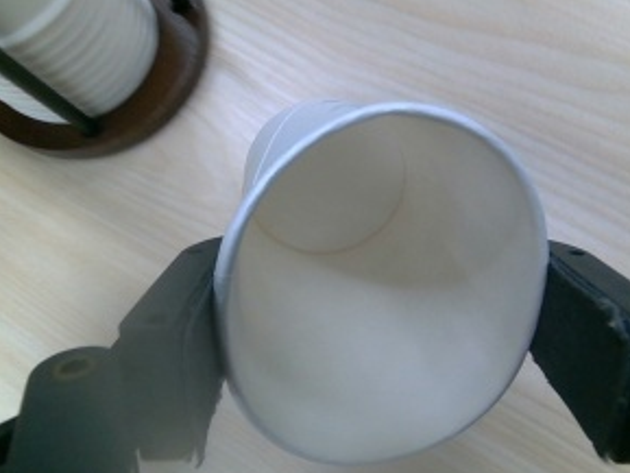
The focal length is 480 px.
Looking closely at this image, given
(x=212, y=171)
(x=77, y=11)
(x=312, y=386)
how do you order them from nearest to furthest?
(x=312, y=386), (x=77, y=11), (x=212, y=171)

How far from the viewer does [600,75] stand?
0.190m

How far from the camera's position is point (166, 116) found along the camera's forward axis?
0.659 ft

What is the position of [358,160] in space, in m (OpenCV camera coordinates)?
(0.014, -0.024, 0.151)

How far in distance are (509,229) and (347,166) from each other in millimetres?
72

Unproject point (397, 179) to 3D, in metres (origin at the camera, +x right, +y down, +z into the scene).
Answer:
(0.027, -0.018, 0.151)

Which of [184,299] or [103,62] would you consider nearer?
[184,299]

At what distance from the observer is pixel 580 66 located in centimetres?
19.1

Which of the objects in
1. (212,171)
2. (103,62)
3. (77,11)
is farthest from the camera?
(212,171)

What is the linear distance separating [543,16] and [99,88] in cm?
18.3

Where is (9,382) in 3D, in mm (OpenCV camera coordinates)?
(-122, 59, 195)

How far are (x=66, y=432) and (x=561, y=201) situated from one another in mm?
184

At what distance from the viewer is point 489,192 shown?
89 mm

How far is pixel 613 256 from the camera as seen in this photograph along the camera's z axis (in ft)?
0.582

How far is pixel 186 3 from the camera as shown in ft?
0.653

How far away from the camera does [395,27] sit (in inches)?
7.96

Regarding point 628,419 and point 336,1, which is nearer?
point 628,419

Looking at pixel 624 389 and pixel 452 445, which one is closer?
pixel 624 389

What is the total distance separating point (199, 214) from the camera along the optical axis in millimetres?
198

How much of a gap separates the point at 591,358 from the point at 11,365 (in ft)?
0.687

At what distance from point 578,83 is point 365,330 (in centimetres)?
14.9

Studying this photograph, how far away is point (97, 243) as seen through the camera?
201 millimetres

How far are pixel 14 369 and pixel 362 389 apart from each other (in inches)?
6.55
